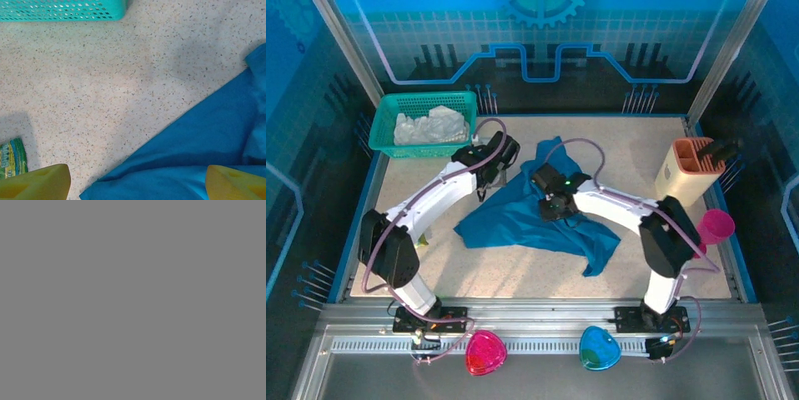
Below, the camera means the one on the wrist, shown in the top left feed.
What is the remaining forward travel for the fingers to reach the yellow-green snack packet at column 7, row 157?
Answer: around 150 mm
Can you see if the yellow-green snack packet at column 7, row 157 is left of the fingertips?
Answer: yep
